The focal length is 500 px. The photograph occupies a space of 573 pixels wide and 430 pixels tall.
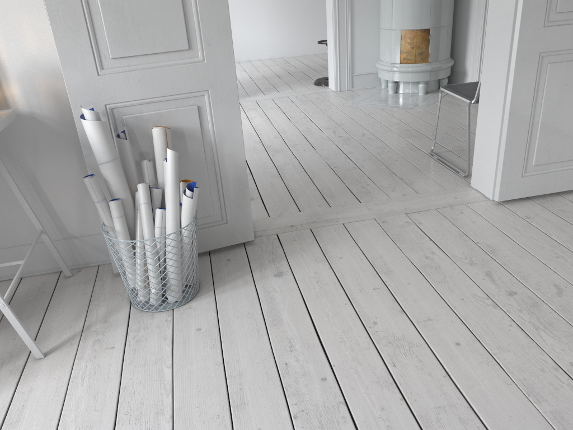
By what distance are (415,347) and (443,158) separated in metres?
1.93

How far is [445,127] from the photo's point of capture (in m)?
3.96

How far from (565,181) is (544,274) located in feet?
2.82

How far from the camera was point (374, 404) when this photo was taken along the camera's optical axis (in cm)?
150

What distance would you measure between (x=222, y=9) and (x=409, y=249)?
1.32 metres

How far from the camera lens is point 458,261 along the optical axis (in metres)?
2.18

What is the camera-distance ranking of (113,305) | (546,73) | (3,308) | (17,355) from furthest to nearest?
(546,73) → (113,305) → (17,355) → (3,308)

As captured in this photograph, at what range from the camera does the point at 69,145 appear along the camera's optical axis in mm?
2125

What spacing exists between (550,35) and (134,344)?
226 centimetres

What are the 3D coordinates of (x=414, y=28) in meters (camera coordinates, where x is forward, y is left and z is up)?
(4.69, -1.21, 1.75)

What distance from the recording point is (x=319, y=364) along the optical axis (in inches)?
65.7

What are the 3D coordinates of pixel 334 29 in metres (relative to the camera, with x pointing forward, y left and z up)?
(5.12, -0.50, 1.89)

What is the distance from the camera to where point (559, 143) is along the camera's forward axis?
2554mm

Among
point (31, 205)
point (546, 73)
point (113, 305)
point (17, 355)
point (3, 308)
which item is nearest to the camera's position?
point (3, 308)

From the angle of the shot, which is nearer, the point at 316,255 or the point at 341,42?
the point at 316,255

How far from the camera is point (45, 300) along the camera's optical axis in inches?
83.9

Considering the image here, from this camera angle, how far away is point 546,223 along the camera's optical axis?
2.43 m

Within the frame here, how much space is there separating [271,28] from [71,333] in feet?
21.8

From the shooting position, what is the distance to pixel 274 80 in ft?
20.3

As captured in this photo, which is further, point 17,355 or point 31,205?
point 31,205

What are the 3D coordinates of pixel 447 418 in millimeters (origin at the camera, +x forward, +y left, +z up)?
(1437, -468, -594)

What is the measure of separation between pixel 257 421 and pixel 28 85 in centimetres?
157

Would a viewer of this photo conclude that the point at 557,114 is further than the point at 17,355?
Yes
